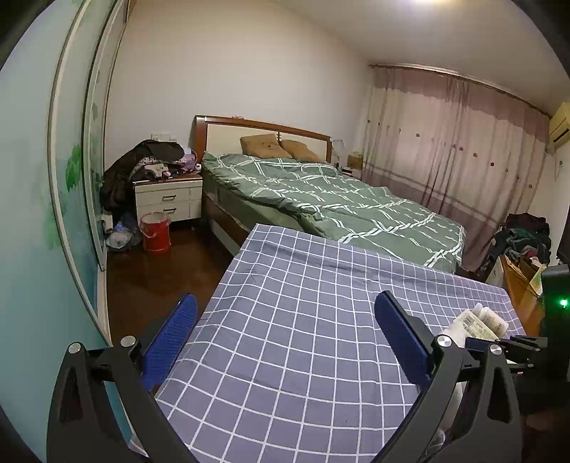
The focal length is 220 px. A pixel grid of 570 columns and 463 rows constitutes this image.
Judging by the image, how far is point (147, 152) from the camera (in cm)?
138.4

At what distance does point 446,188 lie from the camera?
7.368 ft

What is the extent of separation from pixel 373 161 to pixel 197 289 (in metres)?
3.005

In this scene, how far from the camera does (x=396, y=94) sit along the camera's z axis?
8.145ft

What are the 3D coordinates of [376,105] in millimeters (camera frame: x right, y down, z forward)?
(1484, -2044, 2792)

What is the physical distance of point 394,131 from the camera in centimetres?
268.1

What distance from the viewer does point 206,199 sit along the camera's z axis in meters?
1.746

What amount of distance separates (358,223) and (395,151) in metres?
2.365

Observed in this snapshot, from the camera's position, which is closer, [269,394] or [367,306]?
[269,394]

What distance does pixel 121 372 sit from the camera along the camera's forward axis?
0.045m

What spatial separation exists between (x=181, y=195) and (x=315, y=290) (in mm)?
1625

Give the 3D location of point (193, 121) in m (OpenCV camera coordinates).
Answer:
(-0.845, -1.079, 1.764)

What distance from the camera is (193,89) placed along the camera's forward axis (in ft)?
5.281

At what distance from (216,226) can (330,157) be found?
2050 mm

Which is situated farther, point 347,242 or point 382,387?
point 347,242

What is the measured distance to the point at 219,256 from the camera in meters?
1.616

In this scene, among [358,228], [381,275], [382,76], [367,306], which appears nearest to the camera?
[367,306]
